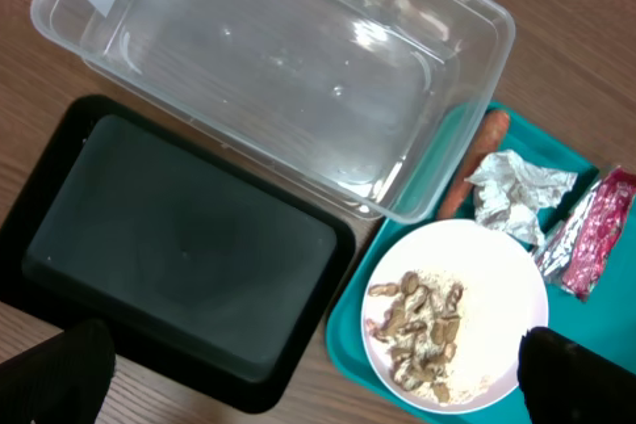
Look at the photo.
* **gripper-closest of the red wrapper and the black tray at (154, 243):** The black tray
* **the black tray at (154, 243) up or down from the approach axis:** Down
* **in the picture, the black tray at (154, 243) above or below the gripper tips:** Above
